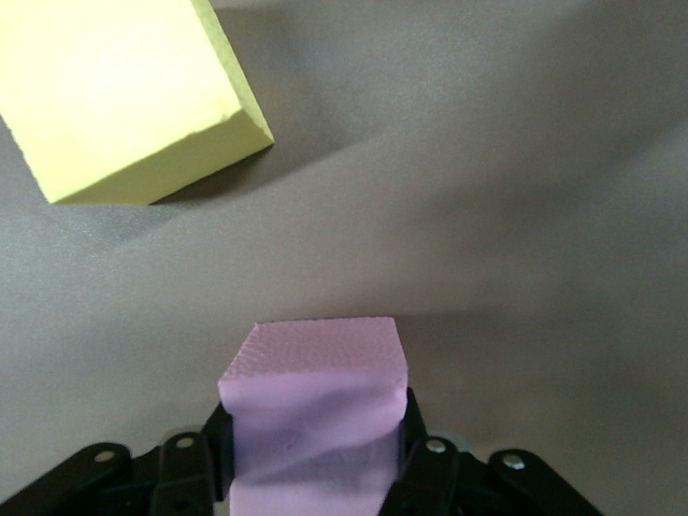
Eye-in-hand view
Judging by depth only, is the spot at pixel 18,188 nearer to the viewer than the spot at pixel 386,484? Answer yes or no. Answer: No.
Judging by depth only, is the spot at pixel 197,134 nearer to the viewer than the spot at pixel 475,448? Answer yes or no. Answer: Yes.
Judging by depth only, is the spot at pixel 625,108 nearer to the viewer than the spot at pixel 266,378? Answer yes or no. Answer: No.
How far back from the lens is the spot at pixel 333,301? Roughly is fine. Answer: 182 millimeters.
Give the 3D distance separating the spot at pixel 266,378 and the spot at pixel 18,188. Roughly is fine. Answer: 144 millimeters.
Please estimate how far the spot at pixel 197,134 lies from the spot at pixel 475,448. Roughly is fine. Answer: 174 millimeters.
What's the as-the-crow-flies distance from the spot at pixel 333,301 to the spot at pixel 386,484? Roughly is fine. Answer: 76 millimeters.
